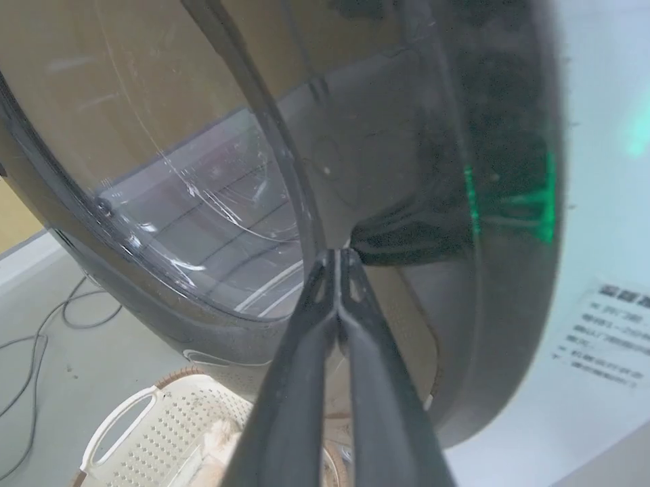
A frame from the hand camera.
depth excess of pixel (1, 460) over pixel (143, 403) = 7.0 cm
estimated depth of pixel (145, 373) = 63.3 cm
pixel (87, 322) depth from viewpoint = 73.4 cm
pixel (87, 322) to pixel (145, 373) straight line = 22.3 cm
pixel (5, 441) depth from viewpoint = 55.6 cm
est. distance pixel (143, 403) to pixel (11, 274) = 75.2 cm
depth at pixel (11, 274) = 88.8 cm
